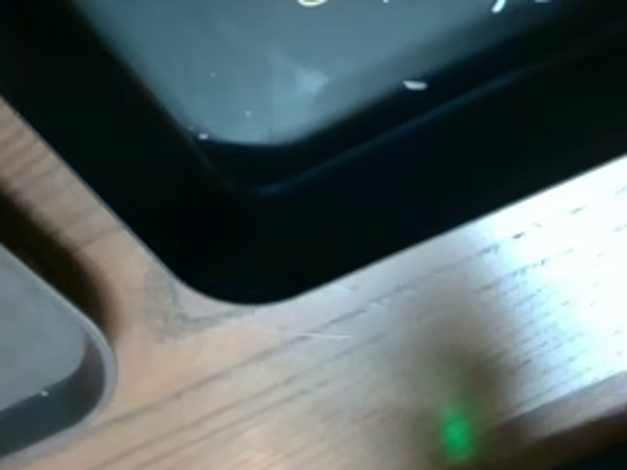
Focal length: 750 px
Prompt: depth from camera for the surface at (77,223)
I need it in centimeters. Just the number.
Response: 25

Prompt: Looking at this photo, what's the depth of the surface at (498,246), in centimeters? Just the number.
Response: 26

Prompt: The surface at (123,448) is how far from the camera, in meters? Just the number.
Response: 0.34

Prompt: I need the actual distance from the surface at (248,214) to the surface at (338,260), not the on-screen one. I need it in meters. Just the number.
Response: 0.04

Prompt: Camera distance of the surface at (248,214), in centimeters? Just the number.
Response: 23

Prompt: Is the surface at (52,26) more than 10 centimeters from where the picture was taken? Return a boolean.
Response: true

